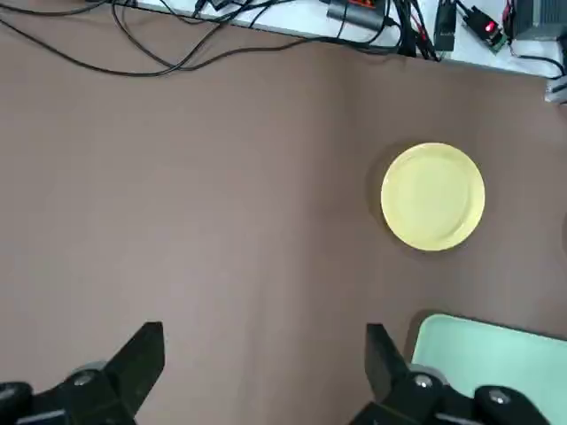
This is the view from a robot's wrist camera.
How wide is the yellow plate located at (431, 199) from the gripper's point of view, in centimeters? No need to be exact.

18 cm

